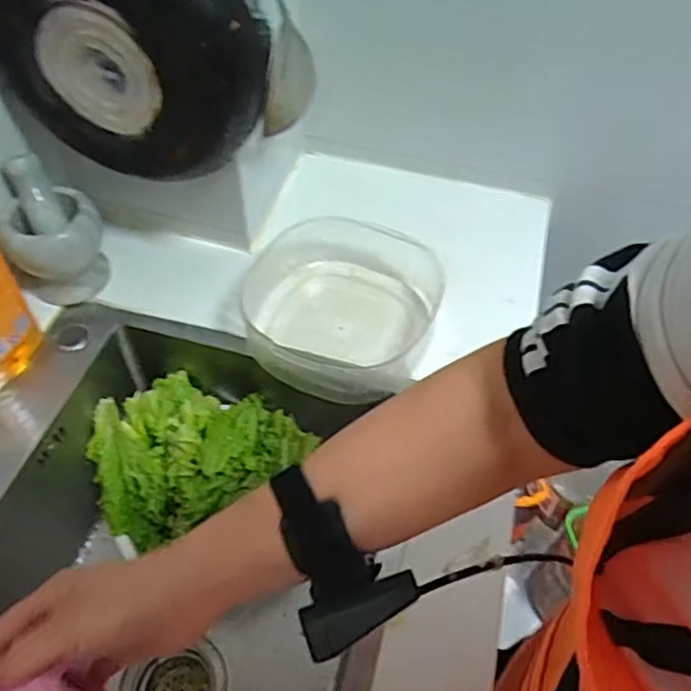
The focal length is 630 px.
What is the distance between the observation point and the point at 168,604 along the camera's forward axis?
0.354 meters

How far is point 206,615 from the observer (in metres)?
0.362

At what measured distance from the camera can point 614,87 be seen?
3.861 feet

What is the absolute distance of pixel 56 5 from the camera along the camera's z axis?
531 mm

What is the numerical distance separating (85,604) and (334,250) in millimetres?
536

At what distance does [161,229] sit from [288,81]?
275 millimetres

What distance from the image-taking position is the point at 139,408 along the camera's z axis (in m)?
0.732

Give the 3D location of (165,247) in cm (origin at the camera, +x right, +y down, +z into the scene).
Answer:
(-23.2, -12.8, 80.9)

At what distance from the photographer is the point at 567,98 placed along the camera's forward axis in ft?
3.932

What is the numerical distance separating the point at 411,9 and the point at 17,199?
741mm

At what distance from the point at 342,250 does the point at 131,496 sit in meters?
0.382

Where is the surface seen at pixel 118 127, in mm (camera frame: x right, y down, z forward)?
(-226, -218, 618)

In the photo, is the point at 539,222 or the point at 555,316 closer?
the point at 555,316

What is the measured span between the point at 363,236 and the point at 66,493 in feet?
1.499

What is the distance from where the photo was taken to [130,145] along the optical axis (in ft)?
2.079

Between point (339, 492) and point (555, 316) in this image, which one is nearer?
point (555, 316)

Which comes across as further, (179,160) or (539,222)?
(539,222)

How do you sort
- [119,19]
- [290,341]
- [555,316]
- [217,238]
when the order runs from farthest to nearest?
[217,238] → [290,341] → [119,19] → [555,316]

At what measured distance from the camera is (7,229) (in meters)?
0.660

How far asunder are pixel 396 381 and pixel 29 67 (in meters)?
0.481

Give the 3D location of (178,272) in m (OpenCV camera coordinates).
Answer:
(-0.211, -0.093, 0.794)

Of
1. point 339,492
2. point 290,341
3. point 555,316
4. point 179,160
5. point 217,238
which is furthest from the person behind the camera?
point 217,238

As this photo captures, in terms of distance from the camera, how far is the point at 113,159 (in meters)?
0.657
